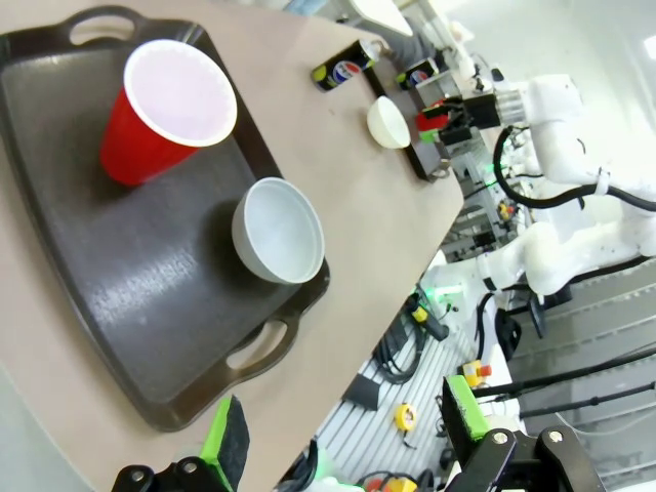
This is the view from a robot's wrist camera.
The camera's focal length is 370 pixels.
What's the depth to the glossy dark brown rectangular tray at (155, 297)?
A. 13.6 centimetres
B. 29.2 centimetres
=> B. 29.2 centimetres
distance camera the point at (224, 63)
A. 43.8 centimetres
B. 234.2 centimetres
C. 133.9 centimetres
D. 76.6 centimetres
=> A. 43.8 centimetres
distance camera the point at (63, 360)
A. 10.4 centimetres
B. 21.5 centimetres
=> B. 21.5 centimetres
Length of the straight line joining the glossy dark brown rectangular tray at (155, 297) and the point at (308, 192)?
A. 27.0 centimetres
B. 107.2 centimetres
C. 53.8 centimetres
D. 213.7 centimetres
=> A. 27.0 centimetres
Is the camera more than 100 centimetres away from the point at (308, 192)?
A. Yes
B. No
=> B. No
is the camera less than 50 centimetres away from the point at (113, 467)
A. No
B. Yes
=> B. Yes
